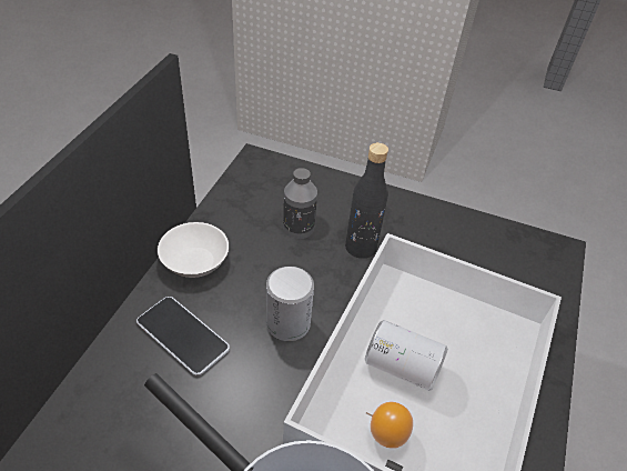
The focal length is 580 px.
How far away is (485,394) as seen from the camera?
894 mm

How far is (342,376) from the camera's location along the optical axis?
0.90m

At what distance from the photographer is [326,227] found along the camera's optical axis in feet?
3.71

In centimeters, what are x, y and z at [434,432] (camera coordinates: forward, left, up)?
(84.5, -17.7, -29.0)

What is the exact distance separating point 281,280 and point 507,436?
0.41 m

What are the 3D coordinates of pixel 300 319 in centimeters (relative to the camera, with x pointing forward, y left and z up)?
(90.0, 2.1, -13.2)

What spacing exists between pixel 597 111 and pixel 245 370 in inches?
92.08

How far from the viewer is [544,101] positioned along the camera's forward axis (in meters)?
2.67

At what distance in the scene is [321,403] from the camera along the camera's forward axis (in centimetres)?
86.5

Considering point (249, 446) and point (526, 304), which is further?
point (526, 304)

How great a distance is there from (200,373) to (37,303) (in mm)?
354

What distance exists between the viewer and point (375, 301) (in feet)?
3.30

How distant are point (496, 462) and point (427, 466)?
10.0cm

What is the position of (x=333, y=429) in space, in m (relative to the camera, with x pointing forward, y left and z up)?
(0.838, -0.029, -0.284)

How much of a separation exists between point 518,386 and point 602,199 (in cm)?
156.4

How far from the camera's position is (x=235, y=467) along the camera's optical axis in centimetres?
67.8

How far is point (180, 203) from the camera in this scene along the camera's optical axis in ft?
4.71

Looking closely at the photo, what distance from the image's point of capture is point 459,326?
0.98 meters

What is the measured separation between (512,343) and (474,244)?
226mm
